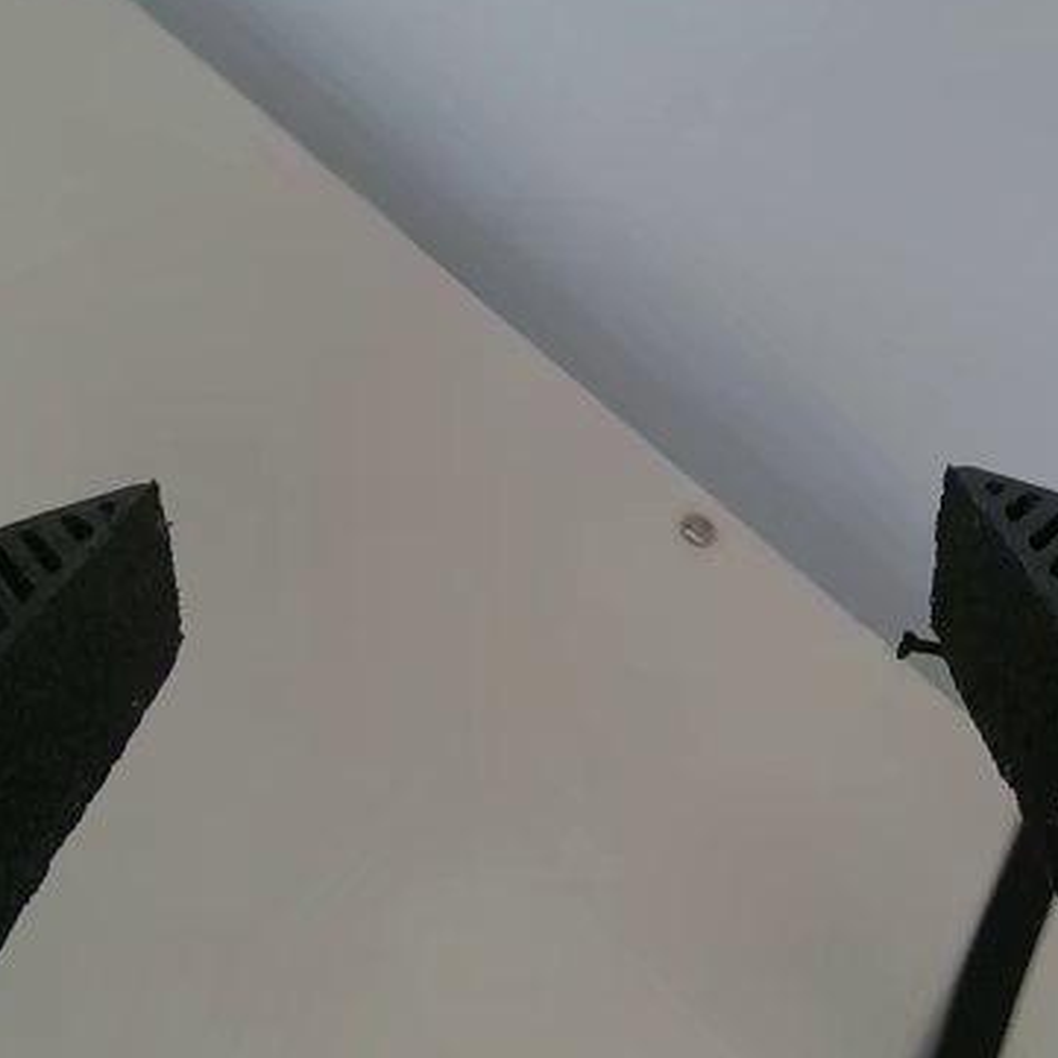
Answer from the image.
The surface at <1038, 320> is 12.1 centimetres above the table.
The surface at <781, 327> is 5.1 centimetres above the table.
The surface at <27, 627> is 24.0 centimetres above the table.
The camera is 33.9 centimetres above the table.
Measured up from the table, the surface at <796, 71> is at 13.4 centimetres.
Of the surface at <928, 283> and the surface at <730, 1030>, the surface at <730, 1030> is lower.
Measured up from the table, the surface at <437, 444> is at 0.0 centimetres.
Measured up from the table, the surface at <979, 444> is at 6.8 centimetres.
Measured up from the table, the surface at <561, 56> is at 8.2 centimetres.
